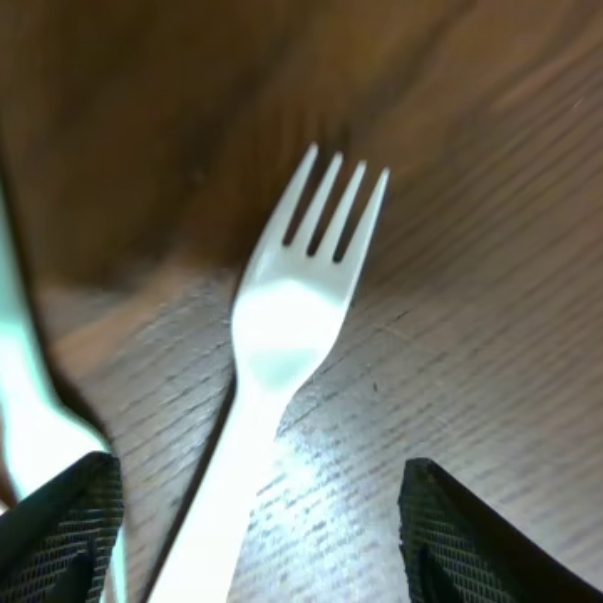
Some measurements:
1. From the wrist cam's point of view, where is the fork at pixel (298, 283) relative to the gripper's aim, horizontally and vertically, in millimeters? Number only. Count left and down as positive.
-10, -20
2. how far do the fingers have to go forward to get to the fork at pixel (298, 283)
Give it in millimeters. Number only.
50
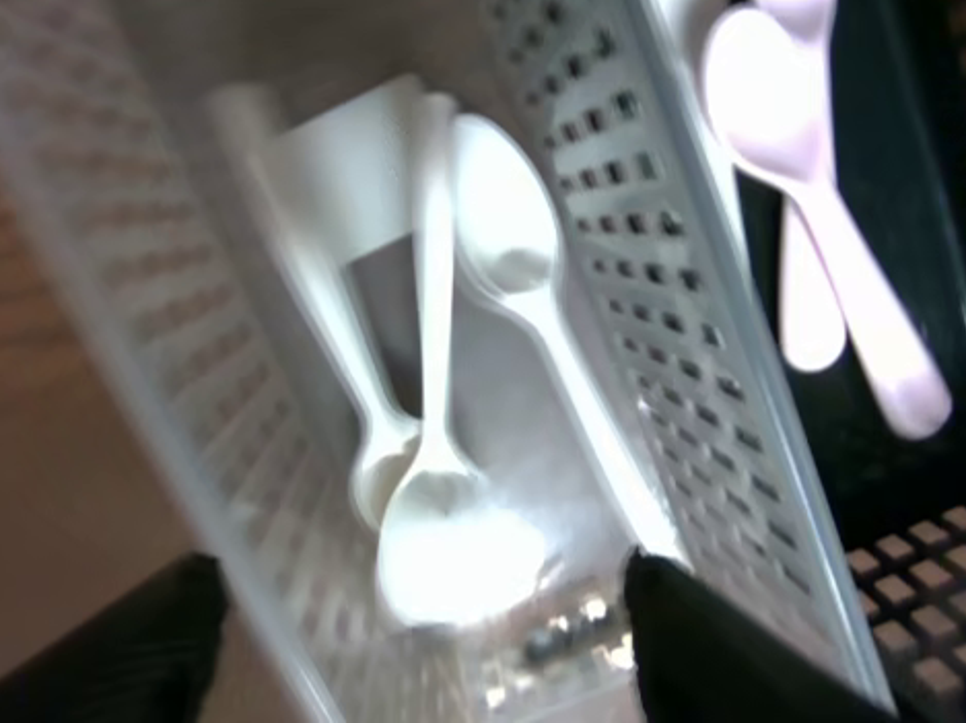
3. From the wrist cam's point of view, where is the white spoon at pixel (763, 95) relative to the gripper's aim, horizontally and vertically, in millimeters? Number only. Positive means left and down.
-105, -54
4. how far do the fingers have to go forward to get to the white spoon at pixel (763, 95)
Give it in millimeters. Number only.
142
